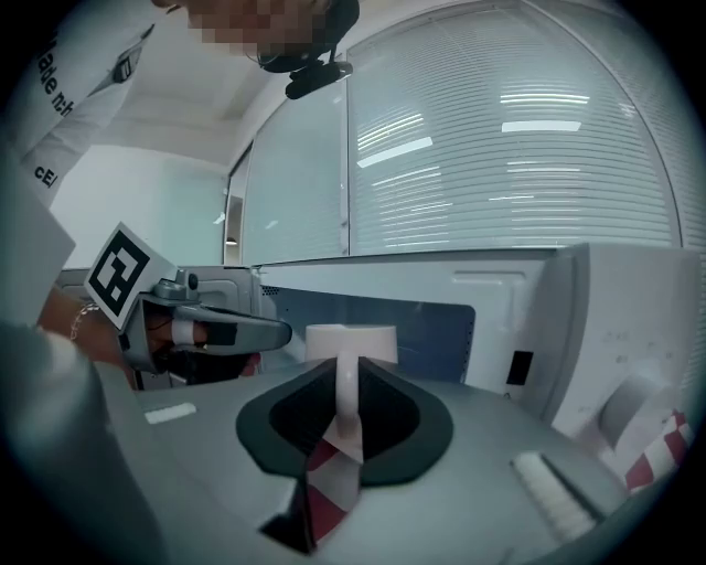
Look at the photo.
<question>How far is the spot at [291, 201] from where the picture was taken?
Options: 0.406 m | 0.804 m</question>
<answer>0.804 m</answer>
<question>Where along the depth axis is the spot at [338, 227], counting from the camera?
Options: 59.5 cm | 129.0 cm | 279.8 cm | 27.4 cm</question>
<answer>59.5 cm</answer>
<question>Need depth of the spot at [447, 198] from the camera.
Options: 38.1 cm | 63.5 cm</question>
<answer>38.1 cm</answer>
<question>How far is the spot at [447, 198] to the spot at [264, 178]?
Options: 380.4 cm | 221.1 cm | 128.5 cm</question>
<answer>128.5 cm</answer>
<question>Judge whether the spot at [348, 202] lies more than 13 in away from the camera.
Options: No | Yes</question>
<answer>Yes</answer>
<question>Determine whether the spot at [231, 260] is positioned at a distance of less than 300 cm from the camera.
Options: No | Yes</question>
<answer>Yes</answer>
